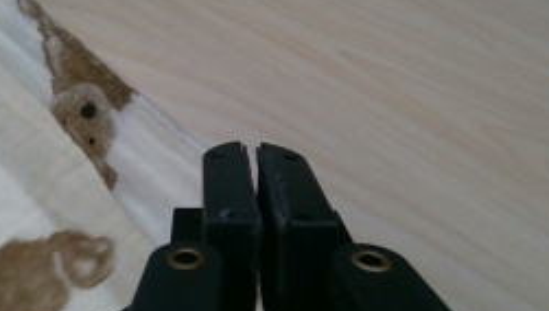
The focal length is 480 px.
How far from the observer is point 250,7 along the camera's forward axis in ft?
0.846

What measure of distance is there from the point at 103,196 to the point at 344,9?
16.2 centimetres

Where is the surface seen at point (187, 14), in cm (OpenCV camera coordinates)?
(-4.7, -7.6, 25.1)

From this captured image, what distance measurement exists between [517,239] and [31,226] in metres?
0.181

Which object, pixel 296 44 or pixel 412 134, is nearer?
pixel 412 134

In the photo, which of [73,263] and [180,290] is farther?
[73,263]

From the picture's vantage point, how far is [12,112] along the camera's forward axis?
0.201 metres

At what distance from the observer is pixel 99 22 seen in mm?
241

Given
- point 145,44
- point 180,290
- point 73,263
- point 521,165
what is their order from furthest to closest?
point 145,44
point 521,165
point 73,263
point 180,290

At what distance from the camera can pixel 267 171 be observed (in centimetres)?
9.3

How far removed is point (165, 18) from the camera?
0.247 meters

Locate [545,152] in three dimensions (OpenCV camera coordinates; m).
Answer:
(0.111, -0.002, 0.216)

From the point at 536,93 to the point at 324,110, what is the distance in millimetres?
99

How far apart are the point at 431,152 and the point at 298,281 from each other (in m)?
0.150

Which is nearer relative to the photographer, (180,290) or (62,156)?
(180,290)

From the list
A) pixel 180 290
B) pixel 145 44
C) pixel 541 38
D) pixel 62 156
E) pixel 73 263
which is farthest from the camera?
pixel 541 38

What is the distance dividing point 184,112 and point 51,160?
61 millimetres

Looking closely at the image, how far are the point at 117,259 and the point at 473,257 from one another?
12.9 cm

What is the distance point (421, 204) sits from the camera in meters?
0.194

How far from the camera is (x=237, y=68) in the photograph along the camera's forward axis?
0.753 ft

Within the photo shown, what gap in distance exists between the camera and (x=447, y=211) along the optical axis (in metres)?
0.194

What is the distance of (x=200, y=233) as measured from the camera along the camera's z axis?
8.2 centimetres

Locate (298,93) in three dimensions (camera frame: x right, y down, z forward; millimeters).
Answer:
(10, -29, 223)
